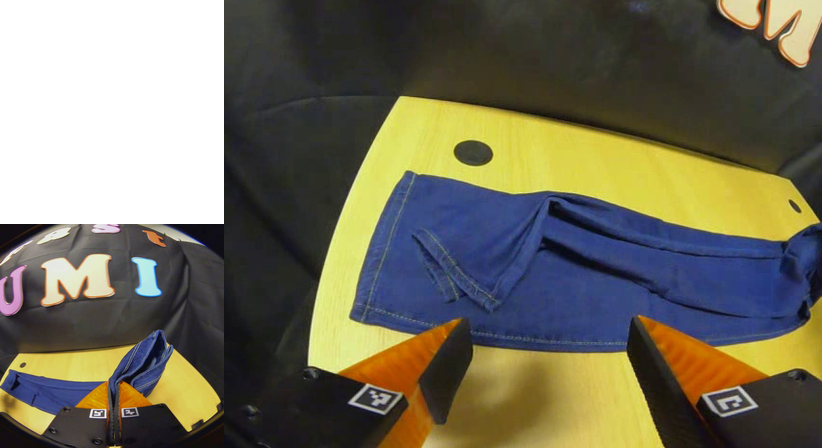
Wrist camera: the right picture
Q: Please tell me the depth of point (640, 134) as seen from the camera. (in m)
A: The depth is 0.527 m.
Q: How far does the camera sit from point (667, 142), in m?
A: It's roughly 0.545 m from the lens.
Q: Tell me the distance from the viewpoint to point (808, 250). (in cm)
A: Roughly 36.8 cm from the viewpoint.
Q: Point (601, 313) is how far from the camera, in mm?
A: Somewhere near 300 mm.
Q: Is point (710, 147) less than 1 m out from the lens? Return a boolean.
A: true
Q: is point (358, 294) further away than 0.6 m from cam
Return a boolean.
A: false
